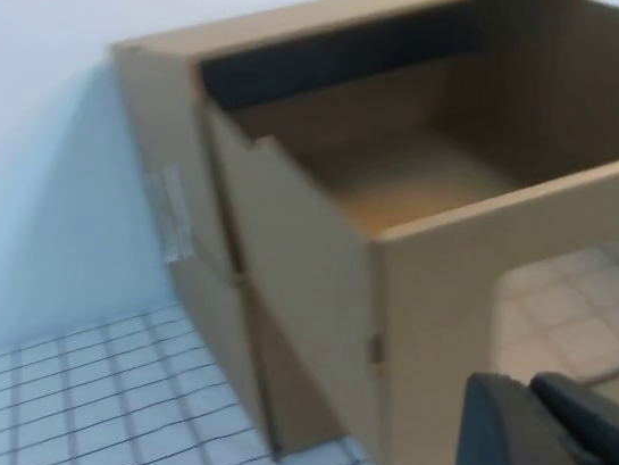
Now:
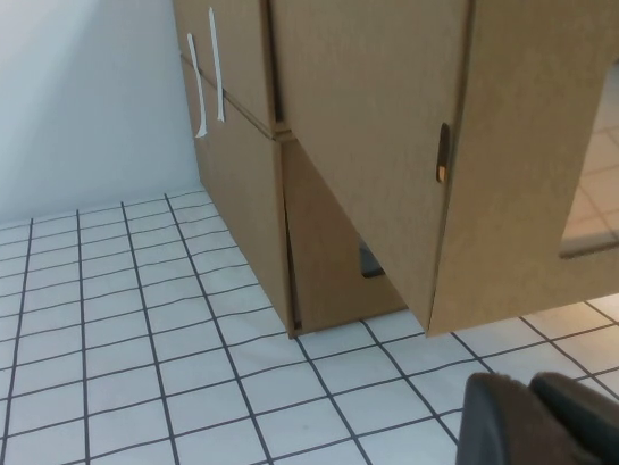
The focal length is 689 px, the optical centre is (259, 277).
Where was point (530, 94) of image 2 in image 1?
[447, 306]
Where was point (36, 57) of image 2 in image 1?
[15, 199]
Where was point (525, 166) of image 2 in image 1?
[451, 356]
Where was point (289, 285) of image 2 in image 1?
[266, 412]
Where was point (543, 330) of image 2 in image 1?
hidden
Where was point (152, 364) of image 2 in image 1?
out of view
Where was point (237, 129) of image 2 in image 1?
[208, 267]
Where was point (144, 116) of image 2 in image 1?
[119, 242]
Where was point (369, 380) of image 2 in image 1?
out of view
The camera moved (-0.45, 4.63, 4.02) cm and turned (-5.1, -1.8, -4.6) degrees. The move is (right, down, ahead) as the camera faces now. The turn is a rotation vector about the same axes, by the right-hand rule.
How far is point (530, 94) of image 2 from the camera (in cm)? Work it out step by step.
Same point in image 1: (447, 306)
Lens distortion: small
Without the rotation = (447, 306) rotated by (5.1, 1.8, 4.6) degrees = (470, 261)
Shift in y = 261 − 94 = 167 px
Pixels from centre = 261 − 277 = -16 px
Depth = (focal length × move down − pixels from centre × move ahead) / shift = (689 × 4.63 − (-16) × 4.02) / 167 = (3190.07 − (-64.32)) / 167 = 3254.39 / 167 = 19.5 cm
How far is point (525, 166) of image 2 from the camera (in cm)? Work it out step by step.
Same point in image 1: (451, 356)
Lens distortion: small
Without the rotation = (451, 356) rotated by (5.1, 1.8, 4.6) degrees = (469, 311)
Shift in y = 311 − 166 = 145 px
Pixels from centre = 311 − 277 = 34 px
Depth = (focal length × move down − pixels from centre × move ahead) / shift = (689 × 4.63 − 34 × 4.02) / 145 = (3190.07 − 136.68) / 145 = 3053.39 / 145 = 21.1 cm
